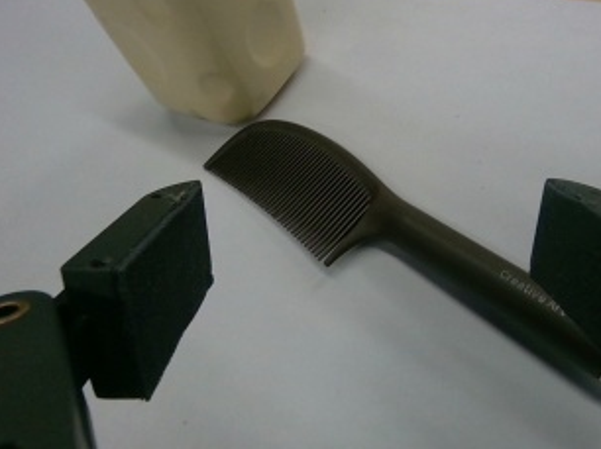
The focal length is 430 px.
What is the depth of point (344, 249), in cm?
18.9
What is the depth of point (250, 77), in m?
0.228
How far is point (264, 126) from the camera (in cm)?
24.0
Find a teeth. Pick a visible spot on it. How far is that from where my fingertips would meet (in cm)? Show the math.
Where the fingertips would meet: at (374, 238), depth ≈ 11.2 cm
Teeth: at (287, 175), depth ≈ 21.8 cm
Forward = object depth - fingertip depth = 21.8 - 11.2 = 10.6 cm
Right of the fingertips ≈ -3.6 cm
Down from the fingertips ≈ -2.6 cm
Distance = √(forward² + right² + down²) = √(10.6² + (-3.6)² + (-2.6)²) = 11.5 cm
